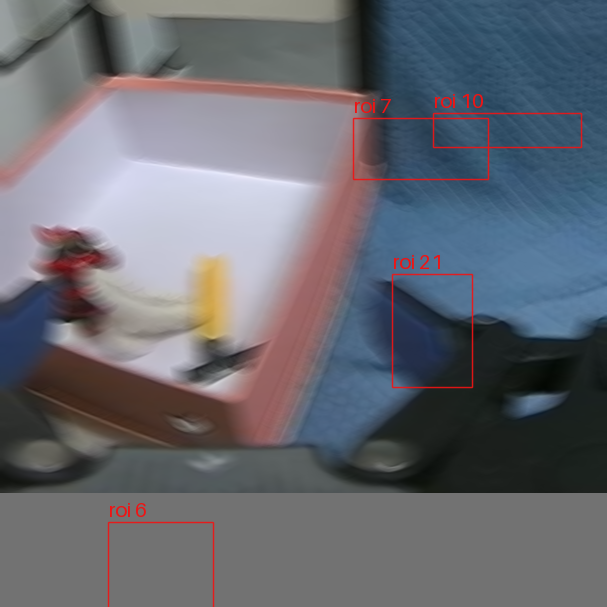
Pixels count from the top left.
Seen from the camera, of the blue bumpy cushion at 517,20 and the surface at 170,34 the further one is the surface at 170,34.
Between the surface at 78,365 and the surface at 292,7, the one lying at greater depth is the surface at 292,7.
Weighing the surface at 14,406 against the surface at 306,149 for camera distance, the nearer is the surface at 14,406.
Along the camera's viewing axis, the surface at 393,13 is 486 millimeters out.
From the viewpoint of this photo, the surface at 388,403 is 427 millimeters away.
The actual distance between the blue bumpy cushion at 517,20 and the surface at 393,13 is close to 117 millimeters.
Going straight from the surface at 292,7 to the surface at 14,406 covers 524 millimeters.
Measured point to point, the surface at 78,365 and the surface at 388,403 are 229 millimeters apart.
